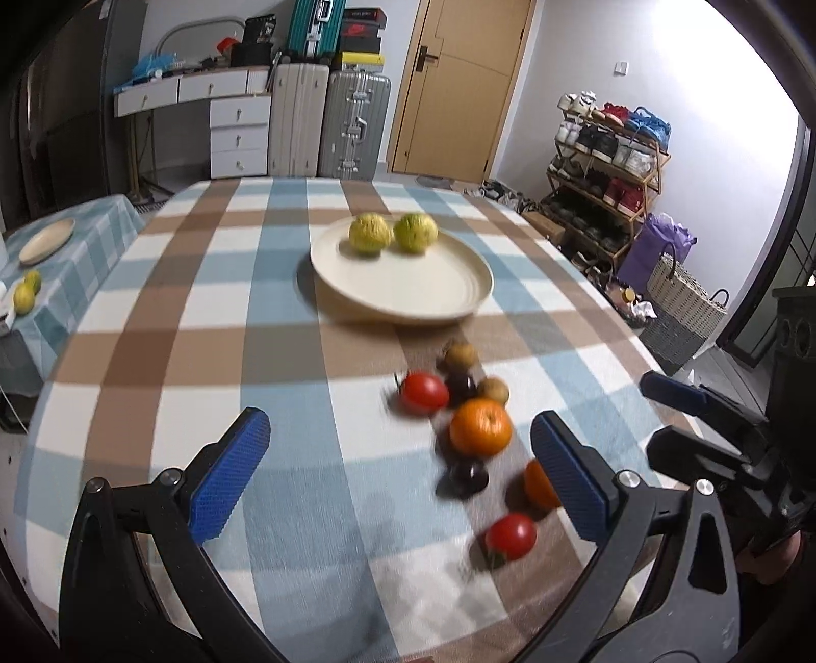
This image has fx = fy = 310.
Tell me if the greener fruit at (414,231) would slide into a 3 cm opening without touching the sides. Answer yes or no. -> no
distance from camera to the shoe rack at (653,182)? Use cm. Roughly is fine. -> About 109 cm from the camera.
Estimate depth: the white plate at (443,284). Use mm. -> I'd estimate 347 mm.
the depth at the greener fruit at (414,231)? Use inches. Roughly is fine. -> About 14 in from the camera.
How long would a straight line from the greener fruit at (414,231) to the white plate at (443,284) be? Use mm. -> Roughly 72 mm.
